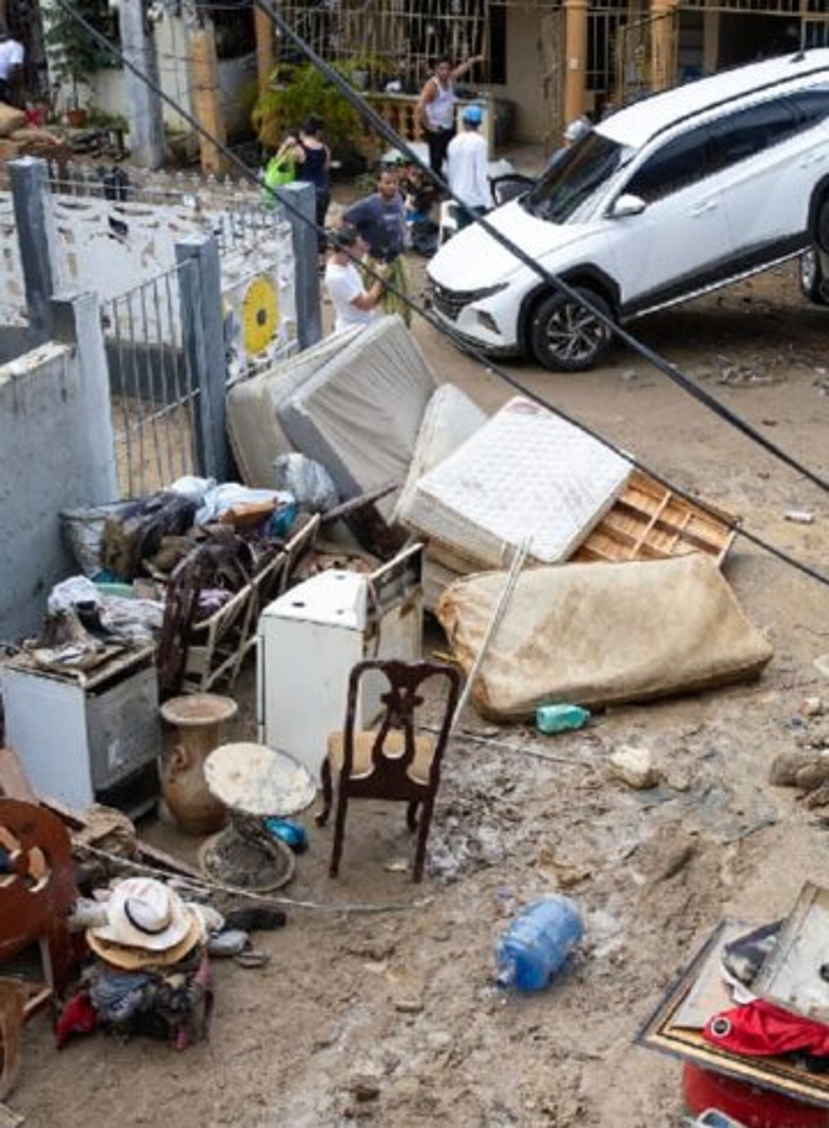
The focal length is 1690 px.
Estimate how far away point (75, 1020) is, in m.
6.746
